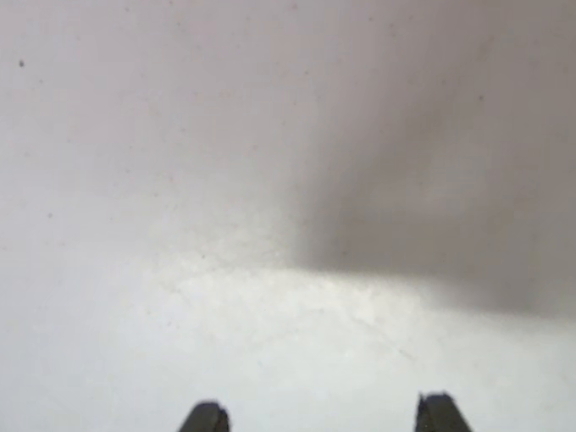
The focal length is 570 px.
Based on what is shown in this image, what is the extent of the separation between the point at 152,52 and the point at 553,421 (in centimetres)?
10.9

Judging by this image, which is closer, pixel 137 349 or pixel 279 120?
pixel 279 120

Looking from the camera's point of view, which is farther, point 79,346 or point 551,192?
point 79,346

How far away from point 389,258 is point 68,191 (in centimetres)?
7.3

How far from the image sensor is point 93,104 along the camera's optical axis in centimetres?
12.3

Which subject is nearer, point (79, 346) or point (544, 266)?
point (544, 266)

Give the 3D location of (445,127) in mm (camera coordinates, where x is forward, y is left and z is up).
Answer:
(106, -30, 16)

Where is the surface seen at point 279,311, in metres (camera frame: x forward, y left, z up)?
(0.131, 0.001, -0.019)

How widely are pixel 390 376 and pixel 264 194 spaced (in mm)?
46

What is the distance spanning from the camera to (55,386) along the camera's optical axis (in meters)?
0.156

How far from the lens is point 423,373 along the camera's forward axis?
0.127 m

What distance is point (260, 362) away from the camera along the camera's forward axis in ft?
0.450

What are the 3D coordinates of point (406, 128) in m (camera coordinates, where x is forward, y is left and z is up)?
(0.108, -0.023, 0.016)

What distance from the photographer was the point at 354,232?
0.390ft

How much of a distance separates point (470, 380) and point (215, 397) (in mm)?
59

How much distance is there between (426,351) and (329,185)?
39 millimetres

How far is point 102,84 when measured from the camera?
0.120 meters

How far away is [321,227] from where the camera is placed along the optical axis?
0.120m

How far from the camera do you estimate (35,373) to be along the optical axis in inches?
6.16

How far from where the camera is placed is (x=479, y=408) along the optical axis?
127 millimetres

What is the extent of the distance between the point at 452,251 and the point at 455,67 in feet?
0.114
